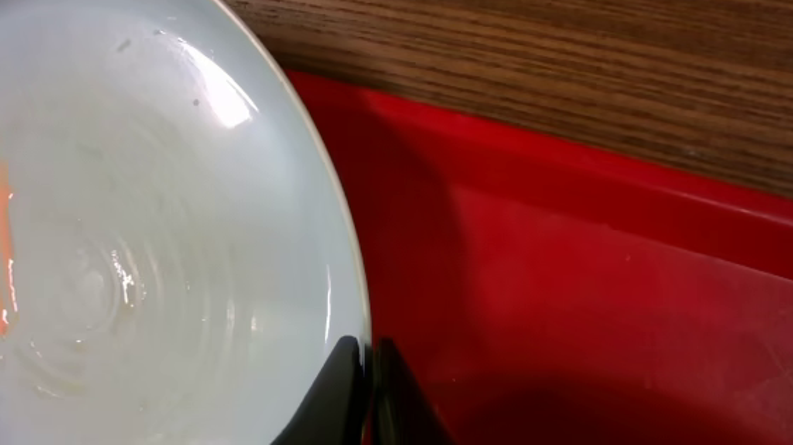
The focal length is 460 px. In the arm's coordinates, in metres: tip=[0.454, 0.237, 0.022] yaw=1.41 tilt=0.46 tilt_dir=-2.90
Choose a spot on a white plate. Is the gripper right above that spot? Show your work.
White plate: pixel (105, 91)
Going straight down, the gripper lands at: (385, 319)
Gap right in the picture ≈ -0.068 m
Gap up in the picture ≈ 0.060 m
Picture right, in the arm's axes = (cos(yaw), sin(yaw)) = (cos(1.41), sin(1.41)) = (0.160, 0.987)
Picture up, in the arm's axes = (-sin(yaw), cos(yaw)) = (-0.987, 0.160)
Move = gap right · picture right + gap up · picture up = -0.068 · (0.160, 0.987) + 0.060 · (-0.987, 0.160) = (-0.070, -0.058) m
New position = tip + move = (0.454, 0.237) + (-0.070, -0.058) = (0.384, 0.179) m
Distance to move = √((-0.070)² + (-0.058)²) = 0.091 m
Lined up (within 0.02 m)? 0.091 ≥ 0.02, so no
